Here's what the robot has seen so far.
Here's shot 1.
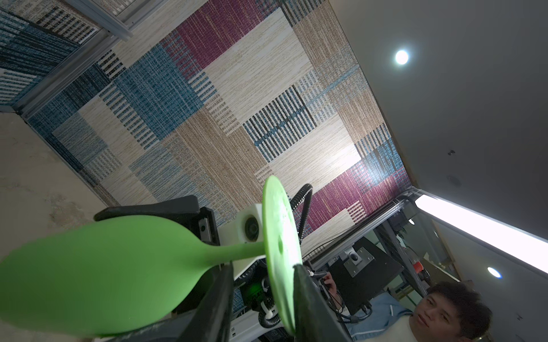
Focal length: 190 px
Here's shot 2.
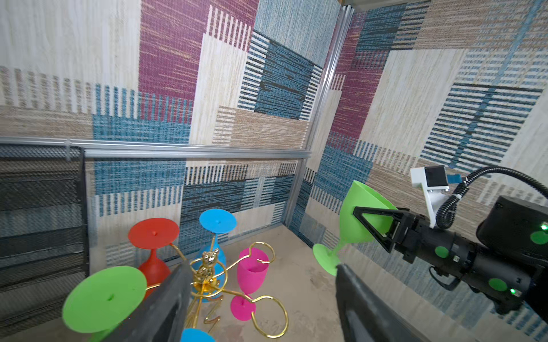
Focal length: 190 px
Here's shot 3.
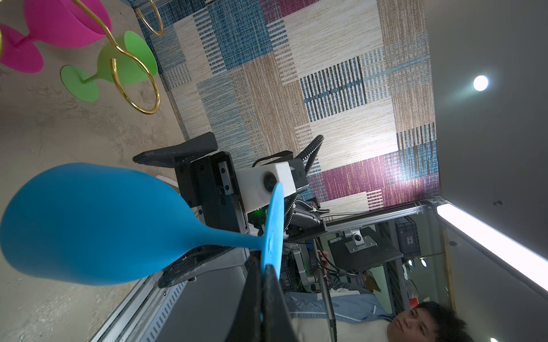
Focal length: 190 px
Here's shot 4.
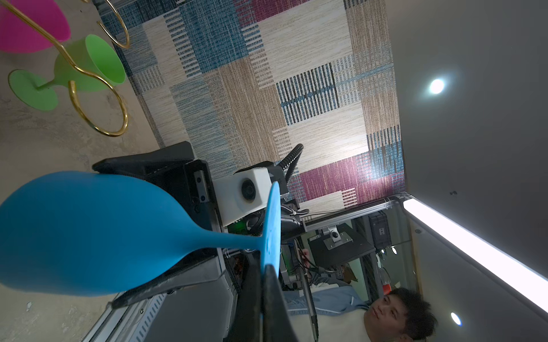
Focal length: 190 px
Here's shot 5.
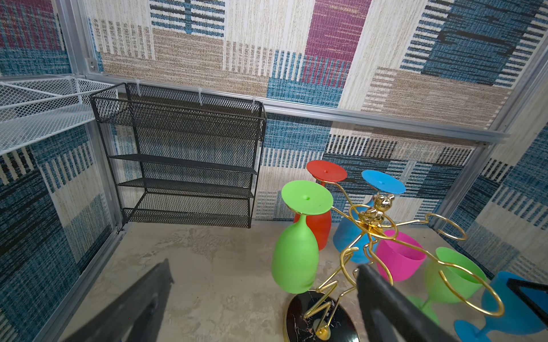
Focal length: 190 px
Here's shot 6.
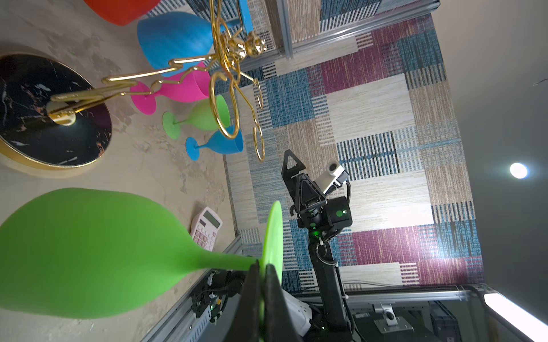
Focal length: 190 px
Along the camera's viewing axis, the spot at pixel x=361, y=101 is 0.796m out.
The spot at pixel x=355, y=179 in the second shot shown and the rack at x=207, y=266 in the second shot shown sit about 0.683m from each other.
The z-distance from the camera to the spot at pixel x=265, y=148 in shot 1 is 0.687m.
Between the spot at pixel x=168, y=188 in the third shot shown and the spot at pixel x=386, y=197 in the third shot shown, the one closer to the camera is the spot at pixel x=168, y=188 in the third shot shown.
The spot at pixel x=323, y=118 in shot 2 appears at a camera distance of 0.874m.
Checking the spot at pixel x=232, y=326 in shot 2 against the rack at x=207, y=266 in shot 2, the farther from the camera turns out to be the spot at pixel x=232, y=326 in shot 2.
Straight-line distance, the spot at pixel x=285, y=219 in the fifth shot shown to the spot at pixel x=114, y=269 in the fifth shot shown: 0.515m.
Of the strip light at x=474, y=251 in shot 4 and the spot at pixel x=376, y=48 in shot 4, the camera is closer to the strip light at x=474, y=251 in shot 4.
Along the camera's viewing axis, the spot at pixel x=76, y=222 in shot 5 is 0.467m out.
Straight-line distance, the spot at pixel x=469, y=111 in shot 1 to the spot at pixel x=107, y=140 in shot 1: 2.266m.
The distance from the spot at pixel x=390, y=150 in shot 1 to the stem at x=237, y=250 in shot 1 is 0.815m.
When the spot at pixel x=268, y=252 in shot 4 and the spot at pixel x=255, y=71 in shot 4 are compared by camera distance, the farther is the spot at pixel x=255, y=71 in shot 4.
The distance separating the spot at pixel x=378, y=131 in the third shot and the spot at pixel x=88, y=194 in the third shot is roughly 0.842m.
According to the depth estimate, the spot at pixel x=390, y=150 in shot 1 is 0.738m from the camera.
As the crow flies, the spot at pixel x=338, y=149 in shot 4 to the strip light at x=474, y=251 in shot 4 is 0.481m.
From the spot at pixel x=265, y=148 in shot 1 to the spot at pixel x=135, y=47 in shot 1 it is 0.499m.
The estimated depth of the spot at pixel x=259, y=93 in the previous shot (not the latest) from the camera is 0.520m.
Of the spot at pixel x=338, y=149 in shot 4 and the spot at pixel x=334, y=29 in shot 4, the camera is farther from the spot at pixel x=338, y=149 in shot 4.
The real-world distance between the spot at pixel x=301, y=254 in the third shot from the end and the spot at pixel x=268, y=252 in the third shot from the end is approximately 0.977m.
